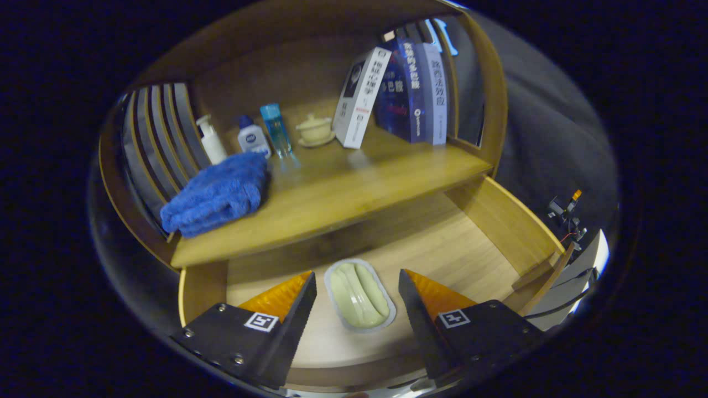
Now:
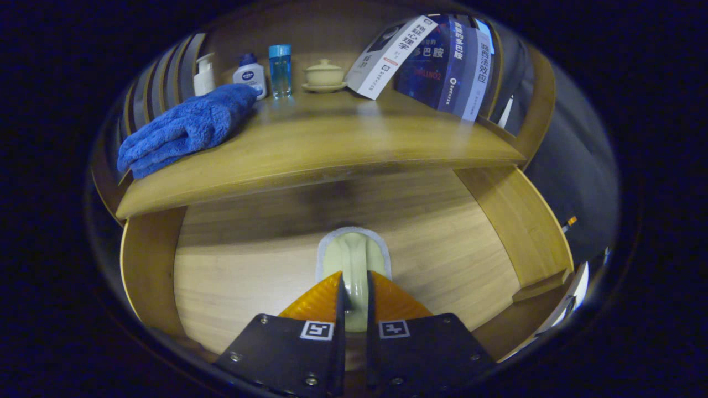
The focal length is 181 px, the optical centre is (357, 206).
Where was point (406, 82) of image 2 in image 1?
[383, 118]
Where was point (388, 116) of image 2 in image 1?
[374, 163]
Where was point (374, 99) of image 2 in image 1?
[359, 148]
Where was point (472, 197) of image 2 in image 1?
[457, 209]
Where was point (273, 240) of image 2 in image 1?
[308, 270]
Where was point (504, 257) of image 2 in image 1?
[494, 254]
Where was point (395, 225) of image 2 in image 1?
[395, 245]
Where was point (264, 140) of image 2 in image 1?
[289, 205]
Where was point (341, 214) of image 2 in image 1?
[354, 244]
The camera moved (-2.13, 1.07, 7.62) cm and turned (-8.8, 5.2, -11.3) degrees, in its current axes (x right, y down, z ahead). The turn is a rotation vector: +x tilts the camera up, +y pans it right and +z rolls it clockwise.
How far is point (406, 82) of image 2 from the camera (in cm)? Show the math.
Match in image 1: (383, 118)
Lens distortion: too large to triangulate
Depth ~ 27.3 cm
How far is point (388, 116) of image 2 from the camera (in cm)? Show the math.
Match in image 1: (374, 163)
Lens distortion: too large to triangulate
Depth ~ 17.7 cm
